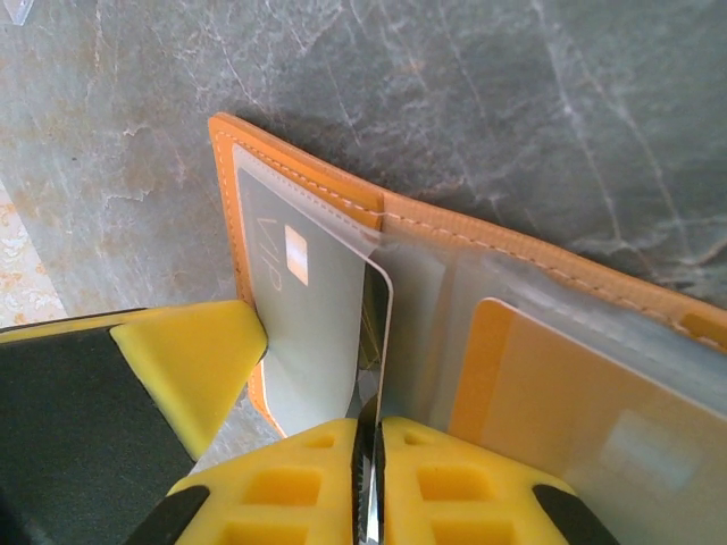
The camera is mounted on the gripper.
- Measure the spot at (194, 131) to the grey credit card seen at (318, 318), straight line. (in cm)
- About 6.4 cm.
- How far into the scene is the grey credit card seen at (318, 318), counting from the camera, in cm?
- It's roughly 10.0 cm from the lens.
- How far does the spot at (161, 109) sit from the spot at (145, 270), in cm?
- ~9.7 cm
- I'd like to know the distance between the spot at (116, 419) and the spot at (2, 133). (in cm)
- It's about 32.8 cm.
- I'm checking: the spot at (194, 131) further than 9 cm from the camera?
- Yes
- quick check: the spot at (116, 419) or the spot at (2, 133) closer to cam?
- The spot at (116, 419).
- Please tell me the depth of the spot at (494, 97) as seen from the camera. (in cm)
- Maybe 6.0 cm.
